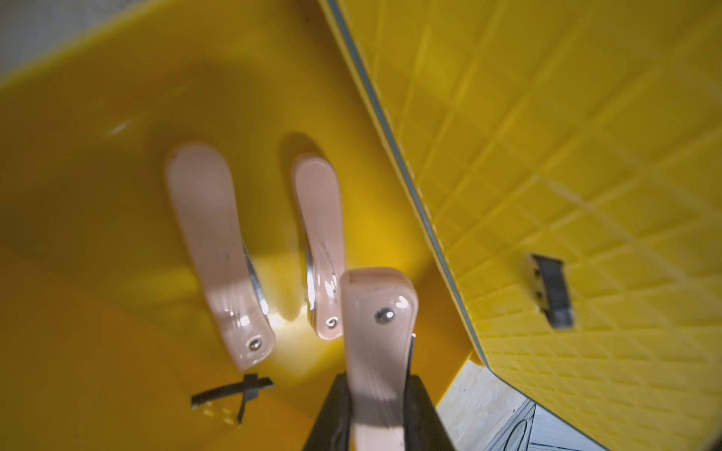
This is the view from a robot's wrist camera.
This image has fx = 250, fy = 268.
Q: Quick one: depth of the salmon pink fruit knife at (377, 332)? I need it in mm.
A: About 71 millimeters.
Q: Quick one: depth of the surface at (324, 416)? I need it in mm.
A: About 72 millimeters.
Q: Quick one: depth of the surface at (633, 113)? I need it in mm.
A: About 34 millimeters.
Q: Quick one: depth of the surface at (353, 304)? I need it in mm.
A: About 67 millimeters.
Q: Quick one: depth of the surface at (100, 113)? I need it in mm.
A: About 80 millimeters.
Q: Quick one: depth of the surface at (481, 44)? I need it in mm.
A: About 40 millimeters.
